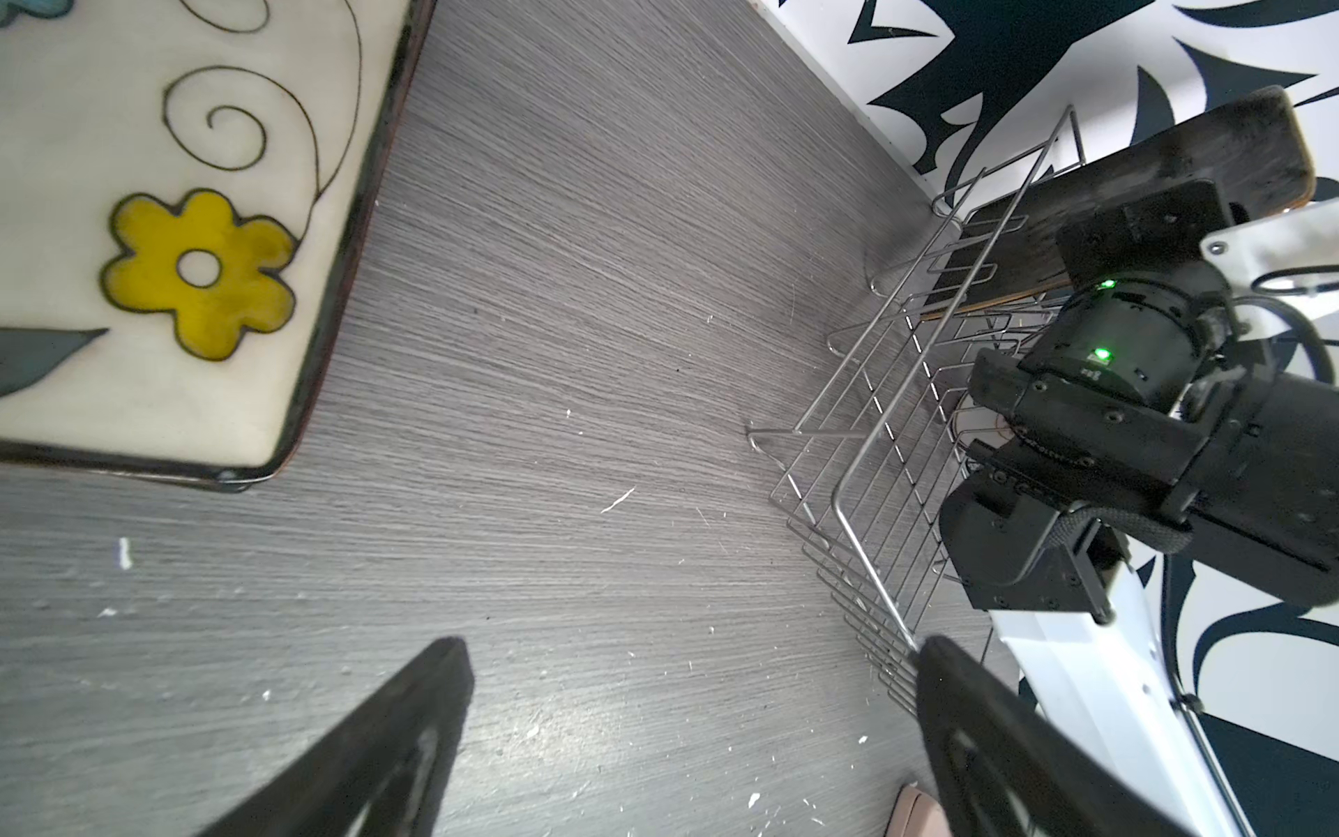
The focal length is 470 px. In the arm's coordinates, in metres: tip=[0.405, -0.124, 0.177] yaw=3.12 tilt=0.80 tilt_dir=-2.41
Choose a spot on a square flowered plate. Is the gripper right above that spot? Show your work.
Square flowered plate: pixel (202, 120)
Going straight down, the gripper lands at: (476, 527)
Gap right in the image ~ -0.093 m
Gap up in the image ~ 0.141 m
Image right, in the arm's axes = (cos(yaw), sin(yaw)) = (cos(3.12), sin(3.12)) = (-1.000, 0.022)
Image up, in the arm's axes = (-sin(yaw), cos(yaw)) = (-0.022, -1.000)
Move = gap right * image right + gap up * image up = -0.093 * (-1.000, 0.022) + 0.141 * (-0.022, -1.000) = (0.090, -0.143) m
Target = tip + move = (0.405, -0.124) + (0.090, -0.143) = (0.495, -0.267) m
Length of the move = sqrt(0.090**2 + (-0.143)**2) = 0.169 m
Lined up (within 0.02 m)? 0.169 >= 0.02, so no
